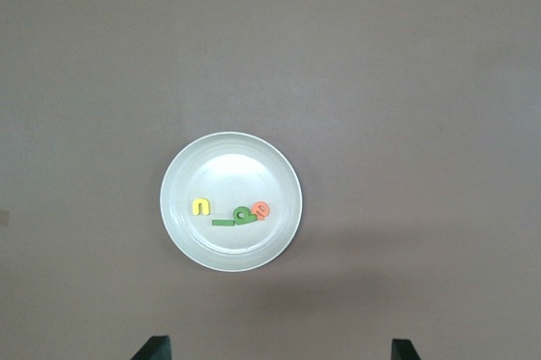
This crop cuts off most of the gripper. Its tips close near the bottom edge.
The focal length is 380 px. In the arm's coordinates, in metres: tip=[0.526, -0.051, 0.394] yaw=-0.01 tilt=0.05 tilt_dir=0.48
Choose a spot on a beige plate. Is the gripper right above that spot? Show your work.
Beige plate: at (229, 164)
Spot straight below the gripper: (288, 227)
Error right in the image ~ -0.083 m
Error up in the image ~ 0.093 m
Image right, in the arm's axes = (cos(yaw), sin(yaw)) = (cos(-0.01), sin(-0.01)) = (1.000, -0.010)
Image up, in the arm's axes = (-sin(yaw), cos(yaw)) = (0.010, 1.000)
Move = error right * image right + error up * image up = -0.083 * (1.000, -0.010) + 0.093 * (0.010, 1.000) = (-0.082, 0.094) m
New position = tip + move = (0.526, -0.051) + (-0.082, 0.094) = (0.444, 0.043) m
Length of the move = sqrt((-0.082)**2 + 0.094**2) = 0.125 m
Lined up (within 0.02 m)? 0.125 >= 0.02, so no
